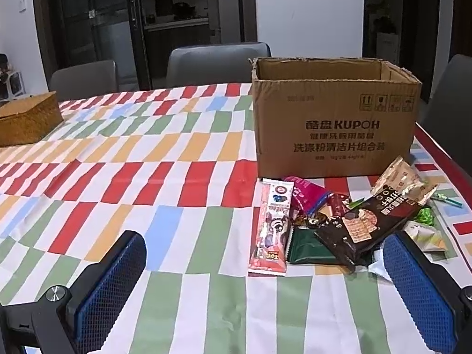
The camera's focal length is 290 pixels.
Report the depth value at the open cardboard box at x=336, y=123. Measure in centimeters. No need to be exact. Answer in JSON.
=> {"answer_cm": 37}
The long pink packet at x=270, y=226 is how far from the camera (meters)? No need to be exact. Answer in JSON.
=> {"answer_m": 0.31}
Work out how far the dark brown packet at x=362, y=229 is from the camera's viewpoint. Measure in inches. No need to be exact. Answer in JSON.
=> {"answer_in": 11}
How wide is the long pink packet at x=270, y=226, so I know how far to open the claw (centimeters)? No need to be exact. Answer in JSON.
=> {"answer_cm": 4}
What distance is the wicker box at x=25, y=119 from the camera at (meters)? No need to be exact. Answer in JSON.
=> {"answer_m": 0.56}
